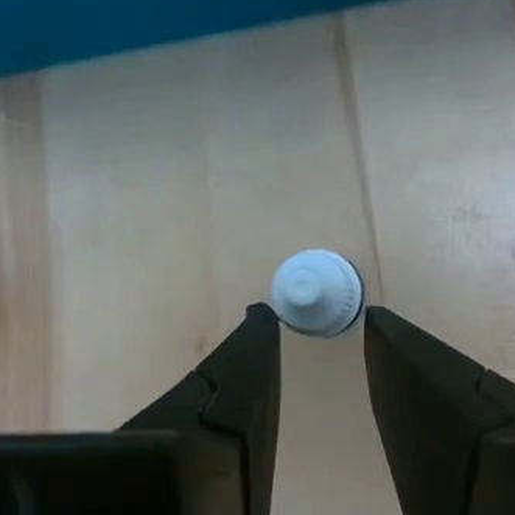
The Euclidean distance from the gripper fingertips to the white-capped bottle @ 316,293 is 8 millimetres.
